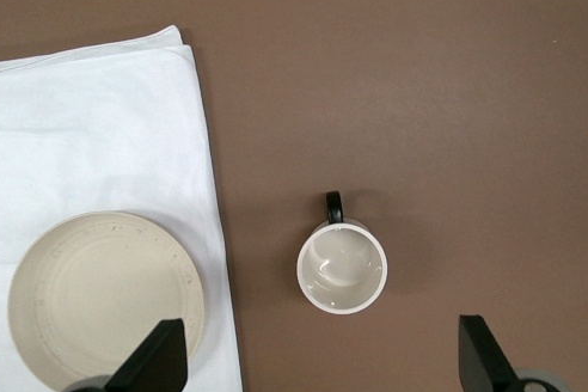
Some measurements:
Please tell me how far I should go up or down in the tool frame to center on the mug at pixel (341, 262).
down by 114 millimeters
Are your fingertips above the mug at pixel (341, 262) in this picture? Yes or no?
no
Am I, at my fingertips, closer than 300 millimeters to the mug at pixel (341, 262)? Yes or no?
no
